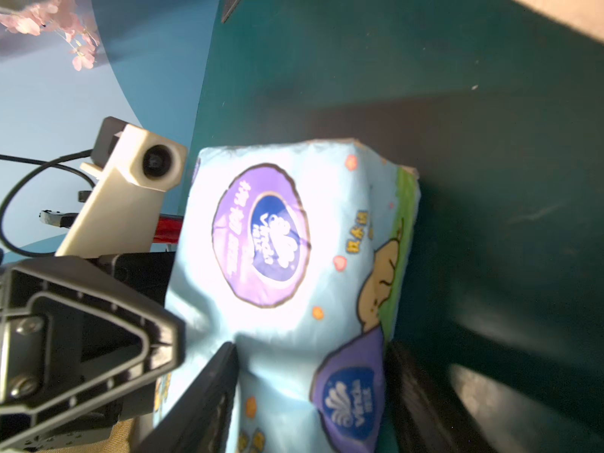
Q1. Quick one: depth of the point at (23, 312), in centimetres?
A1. Depth: 9.7 centimetres.

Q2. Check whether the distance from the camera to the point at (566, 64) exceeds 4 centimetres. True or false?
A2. True

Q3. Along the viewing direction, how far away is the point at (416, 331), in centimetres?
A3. It's roughly 10.0 centimetres from the lens.

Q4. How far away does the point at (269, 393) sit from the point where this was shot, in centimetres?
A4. The point at (269, 393) sits about 8.1 centimetres away.

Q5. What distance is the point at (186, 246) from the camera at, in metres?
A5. That's 0.110 metres.

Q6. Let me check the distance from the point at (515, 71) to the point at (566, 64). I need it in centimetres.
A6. 1.2 centimetres

